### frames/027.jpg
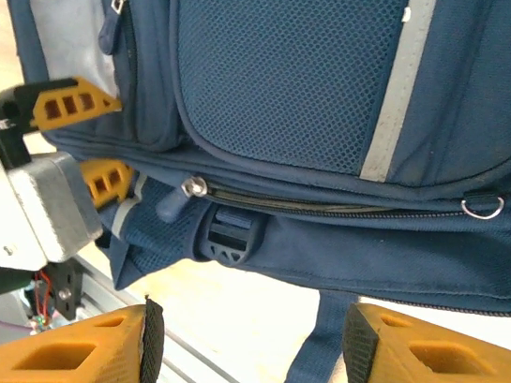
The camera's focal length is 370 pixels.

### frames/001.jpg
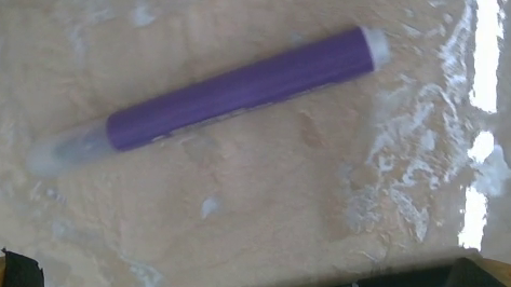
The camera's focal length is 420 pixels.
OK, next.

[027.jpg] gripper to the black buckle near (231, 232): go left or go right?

left

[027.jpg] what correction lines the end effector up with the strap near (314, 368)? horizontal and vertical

right: 37 millimetres; down: 135 millimetres

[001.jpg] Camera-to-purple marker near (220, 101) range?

144 millimetres

